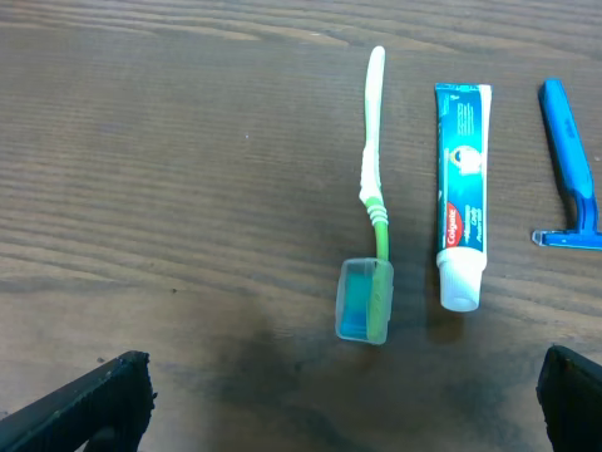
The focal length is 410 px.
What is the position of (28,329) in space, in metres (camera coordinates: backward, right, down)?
(-0.197, -0.125, 0.048)

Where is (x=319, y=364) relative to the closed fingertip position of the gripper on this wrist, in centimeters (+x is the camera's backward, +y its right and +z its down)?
(-8.1, 0.1, 2.6)

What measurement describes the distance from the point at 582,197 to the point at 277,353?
16.0cm

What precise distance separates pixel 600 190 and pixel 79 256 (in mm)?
272

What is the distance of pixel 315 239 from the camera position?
205 millimetres

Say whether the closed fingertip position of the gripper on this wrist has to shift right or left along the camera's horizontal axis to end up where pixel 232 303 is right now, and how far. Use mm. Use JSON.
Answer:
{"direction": "left", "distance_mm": 39}

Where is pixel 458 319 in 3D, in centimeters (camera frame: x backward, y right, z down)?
(-17.8, 7.1, 4.2)

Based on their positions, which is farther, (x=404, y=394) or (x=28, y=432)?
(x=404, y=394)

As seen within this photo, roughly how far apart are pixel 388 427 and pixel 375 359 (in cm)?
2.7

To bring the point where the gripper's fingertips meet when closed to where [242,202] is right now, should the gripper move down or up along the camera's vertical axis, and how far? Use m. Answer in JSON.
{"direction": "up", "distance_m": 0.046}

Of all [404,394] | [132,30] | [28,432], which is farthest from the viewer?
[132,30]

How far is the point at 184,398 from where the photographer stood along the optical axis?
0.17m

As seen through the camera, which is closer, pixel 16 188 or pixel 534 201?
pixel 534 201

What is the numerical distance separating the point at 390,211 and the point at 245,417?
0.12 m

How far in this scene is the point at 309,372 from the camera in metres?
0.17

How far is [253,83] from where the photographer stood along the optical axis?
0.26 metres

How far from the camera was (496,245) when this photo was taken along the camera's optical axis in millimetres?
194

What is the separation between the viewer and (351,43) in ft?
0.90

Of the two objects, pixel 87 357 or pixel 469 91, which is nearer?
pixel 87 357

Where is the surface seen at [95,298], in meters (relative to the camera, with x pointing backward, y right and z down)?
(-0.201, -0.097, 0.034)

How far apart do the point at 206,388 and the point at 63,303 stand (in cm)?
8.3

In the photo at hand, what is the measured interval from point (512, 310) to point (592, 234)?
5.5cm

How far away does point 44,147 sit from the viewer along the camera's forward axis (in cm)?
25.1

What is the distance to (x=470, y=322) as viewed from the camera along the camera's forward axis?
17.7 cm

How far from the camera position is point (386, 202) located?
8.30 inches

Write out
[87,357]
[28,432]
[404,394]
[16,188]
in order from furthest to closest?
[16,188]
[87,357]
[404,394]
[28,432]

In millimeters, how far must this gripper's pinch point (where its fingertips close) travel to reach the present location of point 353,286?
86
